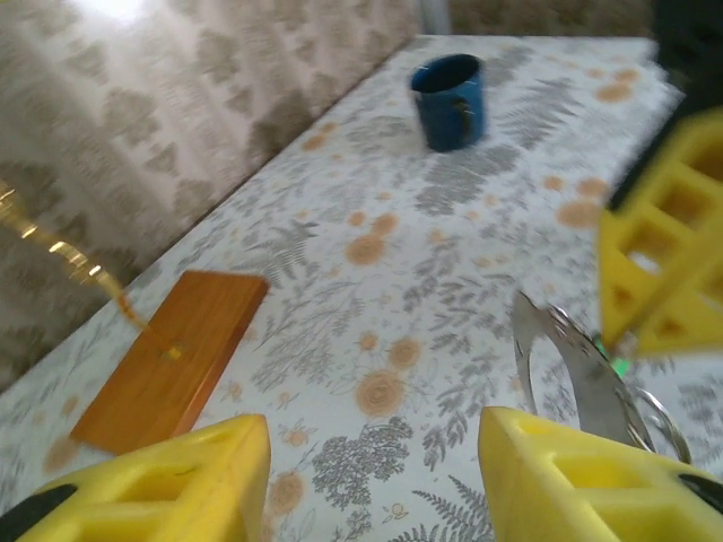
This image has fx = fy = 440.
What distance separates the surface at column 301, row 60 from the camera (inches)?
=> 27
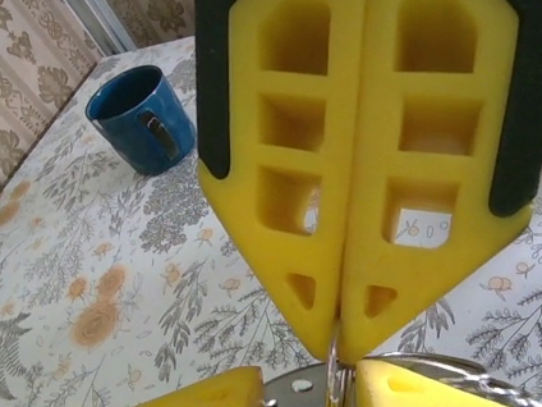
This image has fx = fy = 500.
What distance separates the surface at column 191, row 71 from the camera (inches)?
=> 27
